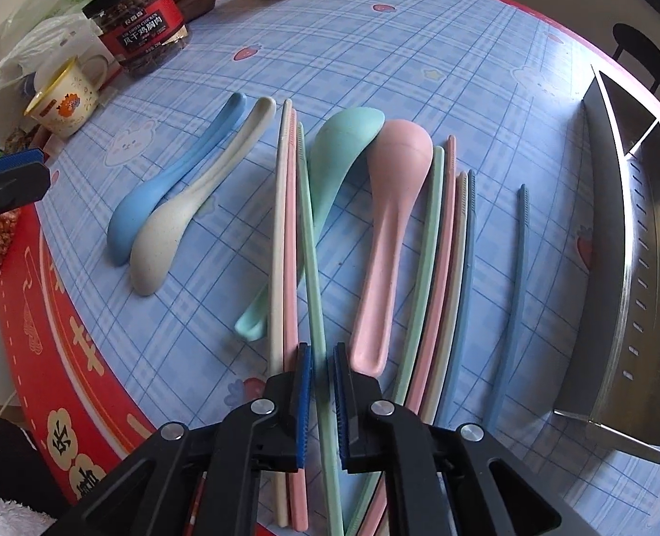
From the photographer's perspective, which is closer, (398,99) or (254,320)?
(254,320)

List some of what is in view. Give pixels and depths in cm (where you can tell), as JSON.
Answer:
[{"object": "green chopstick", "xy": [310, 245], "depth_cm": 13.0}, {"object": "steel utensil holder", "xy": [645, 269]}, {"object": "green spoon", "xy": [346, 150], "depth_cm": 13.8}, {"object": "pink spoon", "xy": [393, 198], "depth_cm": 13.7}]

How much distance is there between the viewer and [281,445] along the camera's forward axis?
0.210 feet

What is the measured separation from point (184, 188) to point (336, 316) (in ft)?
0.43

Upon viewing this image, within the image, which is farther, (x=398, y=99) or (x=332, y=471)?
(x=398, y=99)

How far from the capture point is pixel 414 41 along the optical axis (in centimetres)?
19.7

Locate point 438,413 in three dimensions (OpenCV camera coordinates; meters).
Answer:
(0.049, 0.065, 0.114)

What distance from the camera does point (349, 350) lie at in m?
0.12

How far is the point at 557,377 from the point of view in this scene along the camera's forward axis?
0.11 meters

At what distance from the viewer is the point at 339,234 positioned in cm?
14.9

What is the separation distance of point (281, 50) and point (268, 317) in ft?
0.79

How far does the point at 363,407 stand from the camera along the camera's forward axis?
79mm

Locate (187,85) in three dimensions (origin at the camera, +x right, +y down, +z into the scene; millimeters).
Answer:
(-136, -179, 218)

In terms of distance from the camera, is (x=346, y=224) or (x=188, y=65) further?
(x=188, y=65)

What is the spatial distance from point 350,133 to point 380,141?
0.02 m

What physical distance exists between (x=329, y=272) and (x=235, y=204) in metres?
0.07

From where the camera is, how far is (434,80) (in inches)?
6.97

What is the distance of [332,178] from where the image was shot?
13.9 cm
